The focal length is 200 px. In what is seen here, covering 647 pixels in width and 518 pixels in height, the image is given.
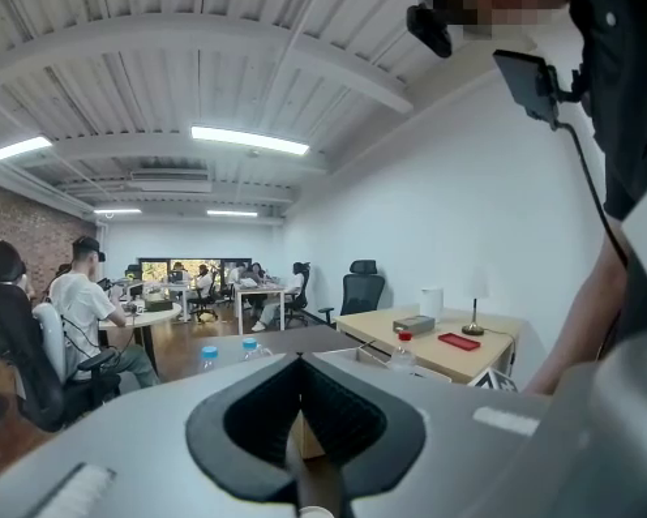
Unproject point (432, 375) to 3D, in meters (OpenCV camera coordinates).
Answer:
(0.331, 0.343, 0.508)

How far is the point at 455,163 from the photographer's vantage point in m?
1.431

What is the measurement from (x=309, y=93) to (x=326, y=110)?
33.2 centimetres

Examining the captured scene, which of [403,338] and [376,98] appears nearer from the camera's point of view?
[403,338]

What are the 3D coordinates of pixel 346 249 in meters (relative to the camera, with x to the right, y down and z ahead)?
(0.333, -0.133, 2.859)

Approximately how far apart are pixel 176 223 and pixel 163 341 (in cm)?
308.5

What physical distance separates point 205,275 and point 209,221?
1707 millimetres

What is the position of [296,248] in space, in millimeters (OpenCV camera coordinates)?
(-604, -239, 4410)

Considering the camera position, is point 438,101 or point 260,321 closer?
point 438,101

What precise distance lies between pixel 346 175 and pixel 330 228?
87.8 cm

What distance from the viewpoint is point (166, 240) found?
3994mm

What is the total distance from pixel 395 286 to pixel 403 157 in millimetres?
1382

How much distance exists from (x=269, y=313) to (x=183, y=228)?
3264 millimetres

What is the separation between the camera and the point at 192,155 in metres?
2.091

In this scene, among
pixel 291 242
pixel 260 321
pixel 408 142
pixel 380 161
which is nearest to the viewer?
pixel 408 142

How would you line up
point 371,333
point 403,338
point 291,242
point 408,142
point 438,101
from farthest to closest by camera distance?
point 291,242, point 408,142, point 438,101, point 371,333, point 403,338

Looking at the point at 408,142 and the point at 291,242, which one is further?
the point at 291,242

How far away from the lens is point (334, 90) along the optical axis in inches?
67.48

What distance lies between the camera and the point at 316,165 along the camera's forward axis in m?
2.929

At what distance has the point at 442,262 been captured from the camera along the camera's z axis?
5.342 ft

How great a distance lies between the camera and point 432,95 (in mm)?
1388

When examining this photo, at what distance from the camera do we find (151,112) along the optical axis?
57.88 inches

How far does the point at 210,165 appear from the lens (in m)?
2.948
